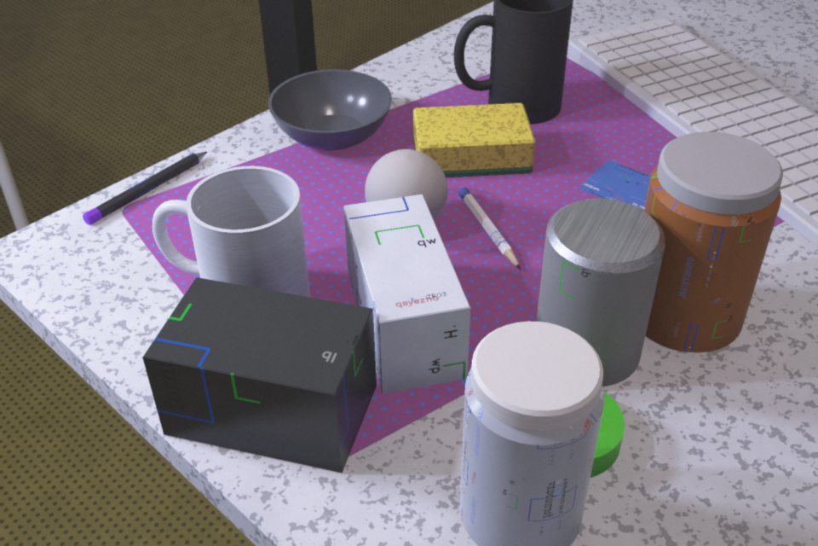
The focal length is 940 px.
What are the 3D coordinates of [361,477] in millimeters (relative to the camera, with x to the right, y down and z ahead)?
(-29, 127, 581)

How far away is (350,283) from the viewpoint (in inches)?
28.33

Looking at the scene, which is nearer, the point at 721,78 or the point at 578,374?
the point at 578,374

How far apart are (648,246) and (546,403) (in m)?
0.166

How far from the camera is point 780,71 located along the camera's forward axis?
38.07 inches

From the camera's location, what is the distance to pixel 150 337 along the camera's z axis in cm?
67.7

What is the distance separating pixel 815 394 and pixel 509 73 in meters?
0.397

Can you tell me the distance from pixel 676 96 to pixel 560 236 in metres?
0.383

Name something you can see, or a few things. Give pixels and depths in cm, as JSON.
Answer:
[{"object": "pen", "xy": [141, 188], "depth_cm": 80.3}, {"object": "pencil", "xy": [488, 226], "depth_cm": 75.8}]

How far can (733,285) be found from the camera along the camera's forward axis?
2.015ft

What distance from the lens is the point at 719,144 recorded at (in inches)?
24.16

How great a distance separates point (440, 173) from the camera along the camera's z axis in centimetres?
73.9

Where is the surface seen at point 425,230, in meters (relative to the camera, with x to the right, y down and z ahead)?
(0.012, -0.030, 0.659)

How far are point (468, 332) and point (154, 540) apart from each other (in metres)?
1.166

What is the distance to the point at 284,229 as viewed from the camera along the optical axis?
24.84 inches

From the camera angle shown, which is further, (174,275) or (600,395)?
(174,275)

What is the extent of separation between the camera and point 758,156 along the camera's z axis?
60.3cm

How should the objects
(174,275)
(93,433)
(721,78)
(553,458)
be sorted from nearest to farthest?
(553,458) < (174,275) < (721,78) < (93,433)
